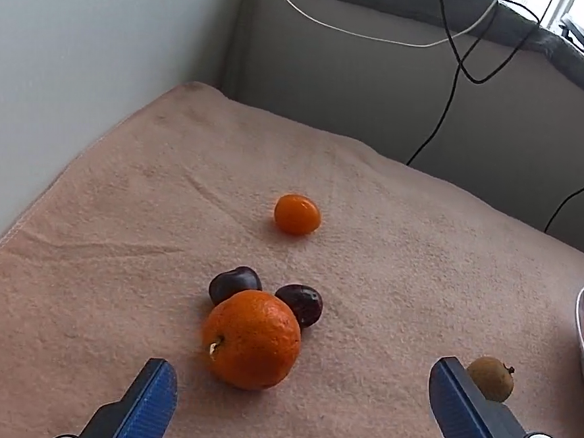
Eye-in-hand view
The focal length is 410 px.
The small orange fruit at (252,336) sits 6 inches from the camera.
